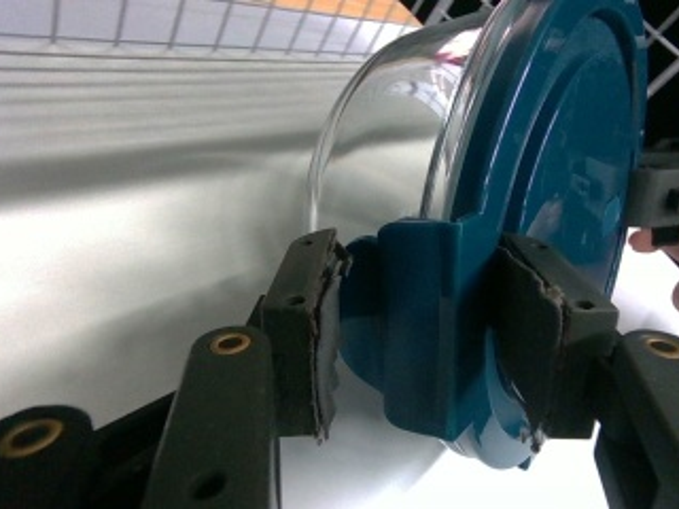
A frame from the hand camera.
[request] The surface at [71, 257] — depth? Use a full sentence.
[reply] Relative to the camera, the surface at [71, 257] sits at a depth of 15.0 cm.
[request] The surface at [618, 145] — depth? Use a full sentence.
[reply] Relative to the camera, the surface at [618, 145] sits at a depth of 17.2 cm.
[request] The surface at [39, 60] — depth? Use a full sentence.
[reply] Relative to the camera, the surface at [39, 60] sits at a depth of 19.0 cm.
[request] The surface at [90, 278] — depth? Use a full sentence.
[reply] Relative to the camera, the surface at [90, 278] sits at a depth of 14.9 cm.
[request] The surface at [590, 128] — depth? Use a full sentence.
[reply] Relative to the camera, the surface at [590, 128] sits at a depth of 15.6 cm.
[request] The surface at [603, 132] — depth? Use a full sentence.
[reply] Relative to the camera, the surface at [603, 132] sits at a depth of 16.2 cm.
